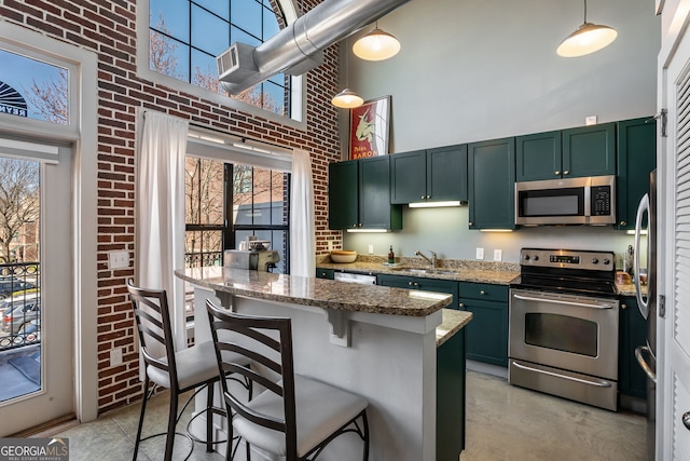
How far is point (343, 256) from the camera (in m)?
4.559
